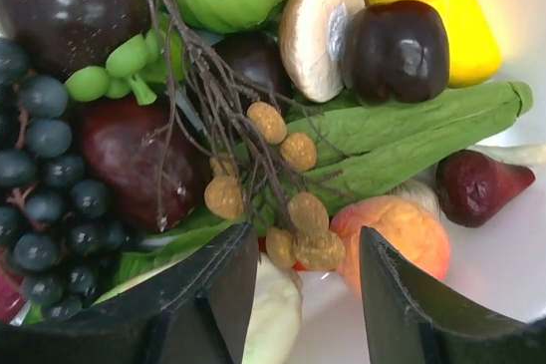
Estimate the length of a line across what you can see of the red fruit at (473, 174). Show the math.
Actual span ≈ 4.2 cm
Edges: (455, 153), (501, 207)
Span in the image = √((501 - 455)² + (207 - 153)²) = 71 px
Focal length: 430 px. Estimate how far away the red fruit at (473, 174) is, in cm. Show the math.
Depth = focal length · actual span / span in the image = 430 · 4.2 / 71 = 25.4 cm
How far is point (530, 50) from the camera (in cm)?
26.9
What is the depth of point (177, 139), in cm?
23.3
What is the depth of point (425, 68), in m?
0.230
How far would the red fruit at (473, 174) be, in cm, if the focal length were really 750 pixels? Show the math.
Depth = focal length · actual span / span in the image = 750 · 4.2 / 71 = 44.4 cm
